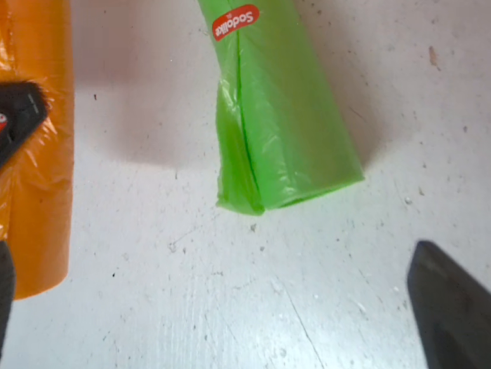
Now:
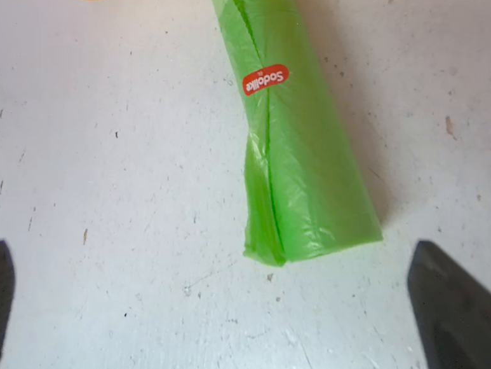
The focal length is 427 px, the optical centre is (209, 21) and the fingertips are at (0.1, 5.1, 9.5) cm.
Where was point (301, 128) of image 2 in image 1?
[273, 70]
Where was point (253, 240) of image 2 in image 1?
[225, 190]
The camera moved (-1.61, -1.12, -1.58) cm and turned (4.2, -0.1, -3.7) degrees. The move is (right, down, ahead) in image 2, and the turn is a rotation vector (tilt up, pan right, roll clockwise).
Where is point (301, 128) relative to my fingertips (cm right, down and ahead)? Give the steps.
Match in image 1: (273, 70)
Lens distortion: small
Without the rotation = (273, 70) rotated by (-4.2, 0.1, 3.7) degrees = (270, 106)
Disparity in x = 270 − 301 = -31 px
Pixels from centre = 270 − 209 = 61 px
Depth = (focal length × move right − pixels from centre × move ahead) / disparity = (427 × (-1.61) − 61 × (-1.58)) / (-31) = (-687.47 − (-96.38)) / (-31) = -591.09 / (-31) = 19.1 cm
Right of the camera ≈ 4.1 cm
Down from the camera ≈ 4.4 cm
From the fingertips = (right, down, depth) − fingertips = (4.1, 4.4, 19.1) − (0.1, 5.1, 9.5) = (4.0, -0.7, 9.6) cm
Between the fingers? no
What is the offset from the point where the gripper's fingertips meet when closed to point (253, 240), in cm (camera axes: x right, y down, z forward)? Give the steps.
Match in image 1: (225, 190)
Lens distortion: small
Without the rotation = (225, 190) rotated by (-4.2, 0.1, 3.7) degrees = (214, 228)
Disparity in x = 214 − 253 = -39 px
Pixels from centre = 214 − 209 = 5 px
Depth = (focal length × move right − pixels from centre × move ahead) / disparity = (427 × (-1.61) − 5 × (-1.58)) / (-39) = (-687.47 − (-7.9)) / (-39) = -679.57 / (-39) = 17.4 cm
Right of the camera ≈ 1.8 cm
Down from the camera ≈ 8.3 cm
From the fingertips = (right, down, depth) − fingertips = (1.8, 8.3, 17.4) − (0.1, 5.1, 9.5) = (1.7, 3.2, 7.9) cm
Between the fingers? no
